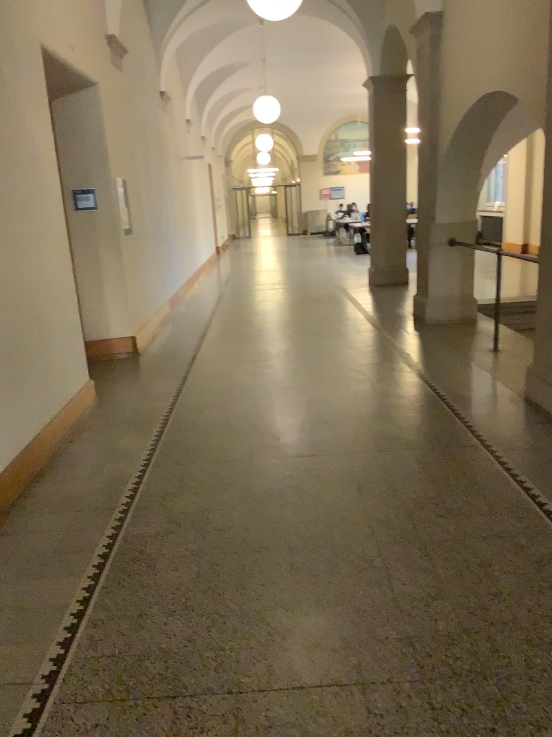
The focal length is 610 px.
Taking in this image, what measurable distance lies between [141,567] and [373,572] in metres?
1.01

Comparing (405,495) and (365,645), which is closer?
(365,645)

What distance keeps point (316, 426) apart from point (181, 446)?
0.93 m

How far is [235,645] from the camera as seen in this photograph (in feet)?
7.10

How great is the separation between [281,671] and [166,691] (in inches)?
14.9

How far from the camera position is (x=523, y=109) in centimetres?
457

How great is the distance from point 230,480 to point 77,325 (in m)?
2.19

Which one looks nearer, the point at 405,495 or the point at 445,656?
the point at 445,656

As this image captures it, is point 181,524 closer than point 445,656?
No

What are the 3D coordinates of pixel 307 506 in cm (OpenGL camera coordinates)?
(17, -75, -312)

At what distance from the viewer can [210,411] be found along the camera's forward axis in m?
4.59

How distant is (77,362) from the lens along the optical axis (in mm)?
4602

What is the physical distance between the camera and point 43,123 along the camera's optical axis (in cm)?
407

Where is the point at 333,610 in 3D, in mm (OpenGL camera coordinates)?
(223, -949, -2318)

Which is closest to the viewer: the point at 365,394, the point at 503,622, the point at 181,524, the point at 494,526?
the point at 503,622

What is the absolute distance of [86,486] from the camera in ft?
11.4

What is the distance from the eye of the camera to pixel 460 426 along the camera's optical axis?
4000 mm

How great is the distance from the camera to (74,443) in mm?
4109

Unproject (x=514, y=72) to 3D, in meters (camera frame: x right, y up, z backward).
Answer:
(1.82, 2.19, -4.62)

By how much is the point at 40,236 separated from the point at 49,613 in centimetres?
249

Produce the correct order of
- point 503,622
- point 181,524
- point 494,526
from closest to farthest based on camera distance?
point 503,622 < point 494,526 < point 181,524

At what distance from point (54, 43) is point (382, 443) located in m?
3.74

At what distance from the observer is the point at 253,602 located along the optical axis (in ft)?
7.86
